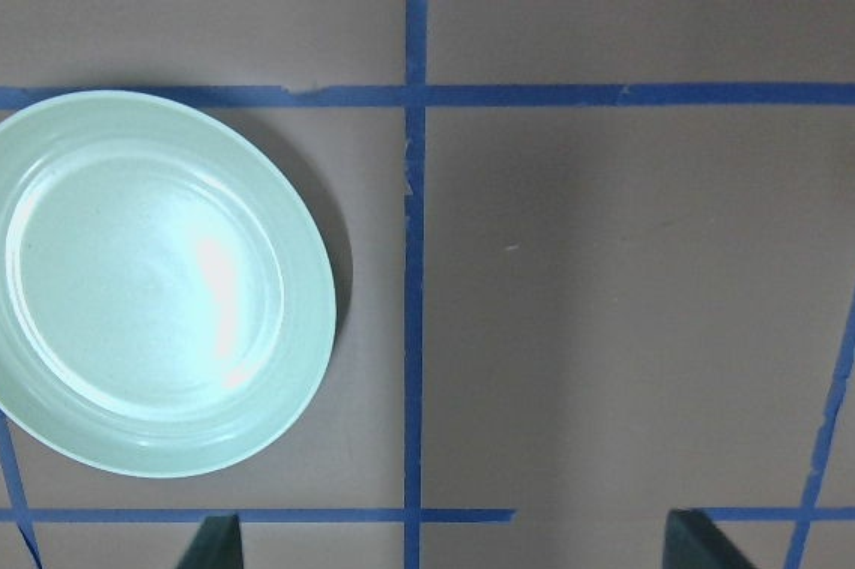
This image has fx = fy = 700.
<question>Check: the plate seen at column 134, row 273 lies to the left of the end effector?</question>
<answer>Yes</answer>
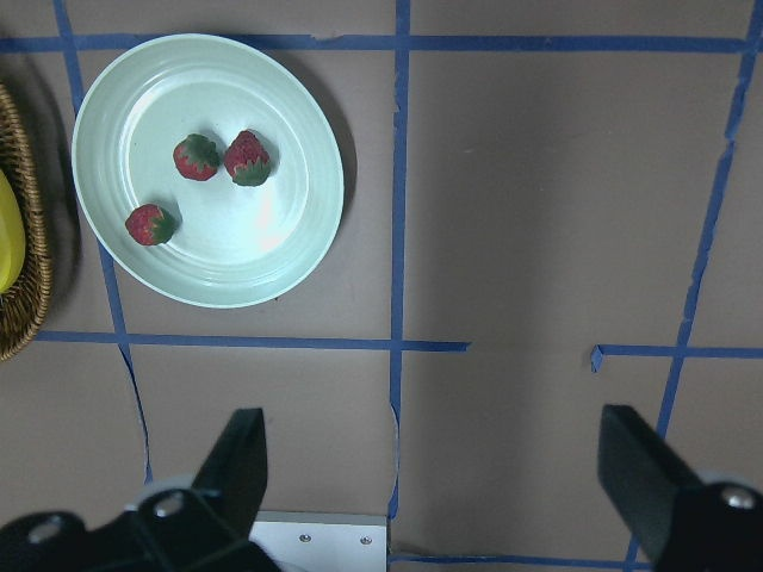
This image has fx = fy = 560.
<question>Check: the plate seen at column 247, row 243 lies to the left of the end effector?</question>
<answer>Yes</answer>
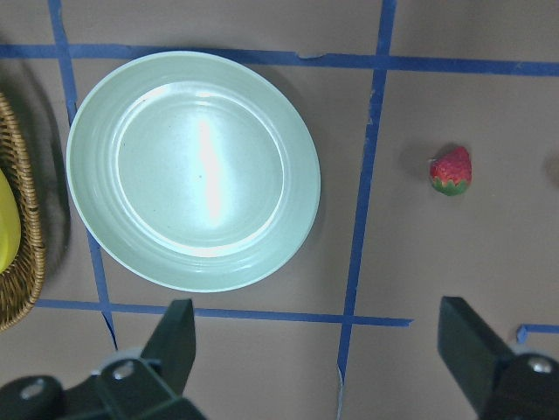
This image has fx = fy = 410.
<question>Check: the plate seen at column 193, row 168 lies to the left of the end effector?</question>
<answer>Yes</answer>
